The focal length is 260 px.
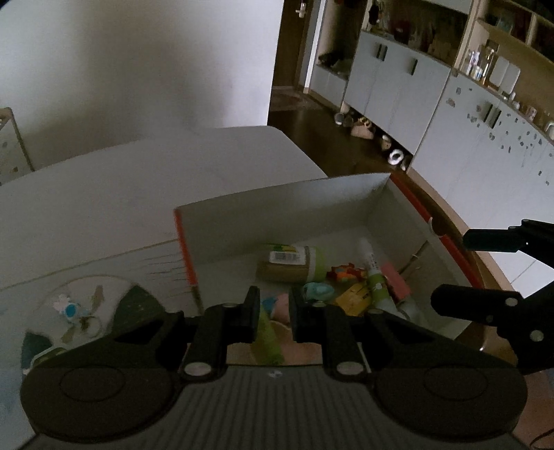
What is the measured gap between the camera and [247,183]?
0.427 m

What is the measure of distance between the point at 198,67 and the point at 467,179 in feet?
5.749

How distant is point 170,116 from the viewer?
1.061 metres

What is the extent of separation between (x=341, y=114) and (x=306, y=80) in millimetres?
749

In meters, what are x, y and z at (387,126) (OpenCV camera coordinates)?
(0.961, -0.881, 1.930)

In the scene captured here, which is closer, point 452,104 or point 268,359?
point 268,359

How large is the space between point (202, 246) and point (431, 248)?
268 mm

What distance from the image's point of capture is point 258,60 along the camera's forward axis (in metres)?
1.025

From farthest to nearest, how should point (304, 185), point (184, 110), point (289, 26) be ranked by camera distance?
1. point (289, 26)
2. point (184, 110)
3. point (304, 185)

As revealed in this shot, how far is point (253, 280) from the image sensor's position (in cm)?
30.5

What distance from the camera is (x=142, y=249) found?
31.5 centimetres

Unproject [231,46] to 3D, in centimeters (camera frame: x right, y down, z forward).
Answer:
(-18.6, -80.9, 92.3)

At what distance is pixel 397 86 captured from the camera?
65.68 inches

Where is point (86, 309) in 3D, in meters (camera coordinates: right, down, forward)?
(-0.230, 0.097, 0.246)

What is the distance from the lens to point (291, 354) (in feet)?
0.775

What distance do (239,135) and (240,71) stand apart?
74.9cm

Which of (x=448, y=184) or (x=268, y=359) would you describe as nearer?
(x=268, y=359)

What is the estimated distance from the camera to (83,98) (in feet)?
2.532

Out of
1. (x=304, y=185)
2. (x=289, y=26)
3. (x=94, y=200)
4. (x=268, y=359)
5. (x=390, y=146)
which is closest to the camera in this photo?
(x=268, y=359)

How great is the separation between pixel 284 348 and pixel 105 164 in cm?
45.5

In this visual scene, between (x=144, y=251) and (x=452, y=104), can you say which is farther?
(x=452, y=104)

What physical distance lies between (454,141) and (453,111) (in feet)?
0.685

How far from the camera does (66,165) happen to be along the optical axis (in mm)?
402
